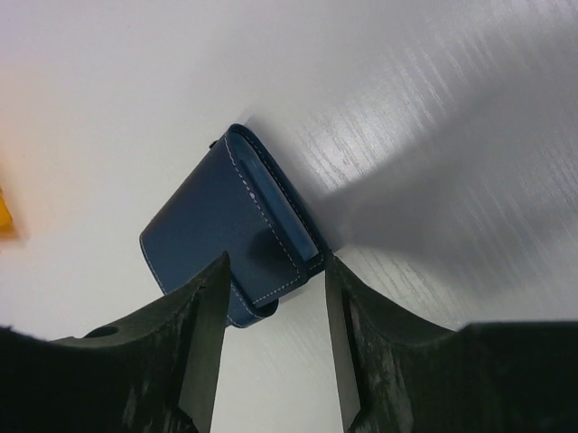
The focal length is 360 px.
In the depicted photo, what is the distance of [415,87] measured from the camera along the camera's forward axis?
123 mm

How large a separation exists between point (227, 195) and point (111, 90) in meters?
0.111

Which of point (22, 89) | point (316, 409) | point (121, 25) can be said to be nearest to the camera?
point (121, 25)

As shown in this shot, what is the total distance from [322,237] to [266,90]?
2.74 inches

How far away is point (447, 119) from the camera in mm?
121

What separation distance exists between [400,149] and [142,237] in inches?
5.98

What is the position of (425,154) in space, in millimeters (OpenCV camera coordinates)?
(49, -23, 129)

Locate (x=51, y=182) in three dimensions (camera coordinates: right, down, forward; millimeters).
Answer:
(-191, -29, 279)

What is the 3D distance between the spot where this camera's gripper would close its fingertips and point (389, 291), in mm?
51

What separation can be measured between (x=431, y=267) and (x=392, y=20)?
0.093 meters

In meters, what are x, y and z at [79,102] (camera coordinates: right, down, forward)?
(-0.136, -0.075, 0.225)

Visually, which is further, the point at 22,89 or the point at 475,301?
the point at 22,89

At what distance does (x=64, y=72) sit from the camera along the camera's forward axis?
22.2 cm

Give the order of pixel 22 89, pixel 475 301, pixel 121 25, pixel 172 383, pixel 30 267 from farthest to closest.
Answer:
pixel 30 267 → pixel 22 89 → pixel 121 25 → pixel 475 301 → pixel 172 383

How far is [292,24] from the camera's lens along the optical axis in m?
0.137

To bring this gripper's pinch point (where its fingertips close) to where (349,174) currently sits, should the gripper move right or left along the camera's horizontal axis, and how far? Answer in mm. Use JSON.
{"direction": "right", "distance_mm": 30}

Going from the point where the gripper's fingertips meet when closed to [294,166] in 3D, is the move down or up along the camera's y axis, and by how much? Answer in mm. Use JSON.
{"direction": "up", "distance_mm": 43}

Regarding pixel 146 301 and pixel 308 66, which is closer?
pixel 308 66

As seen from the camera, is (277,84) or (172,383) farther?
(277,84)

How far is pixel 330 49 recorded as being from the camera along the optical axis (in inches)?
5.24

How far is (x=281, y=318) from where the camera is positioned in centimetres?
19.7

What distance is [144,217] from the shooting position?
23.0 centimetres

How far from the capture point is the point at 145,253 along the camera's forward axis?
0.675 feet

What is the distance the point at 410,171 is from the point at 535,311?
0.068 metres

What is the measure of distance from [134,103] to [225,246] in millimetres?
103

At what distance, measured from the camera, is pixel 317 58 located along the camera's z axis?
137mm

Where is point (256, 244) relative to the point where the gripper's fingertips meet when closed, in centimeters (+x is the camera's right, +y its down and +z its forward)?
(-0.9, -0.8, 0.6)
